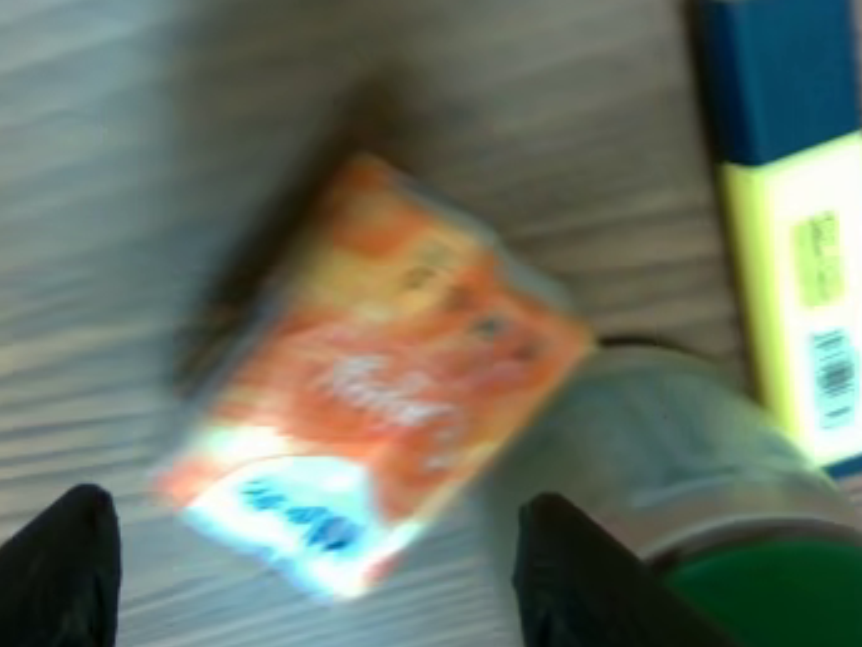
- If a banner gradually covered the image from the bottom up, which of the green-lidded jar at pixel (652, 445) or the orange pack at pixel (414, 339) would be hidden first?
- the green-lidded jar
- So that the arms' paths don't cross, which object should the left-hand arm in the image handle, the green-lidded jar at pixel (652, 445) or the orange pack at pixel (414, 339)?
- the orange pack
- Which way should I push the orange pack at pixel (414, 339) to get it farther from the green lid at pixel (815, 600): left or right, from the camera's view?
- left
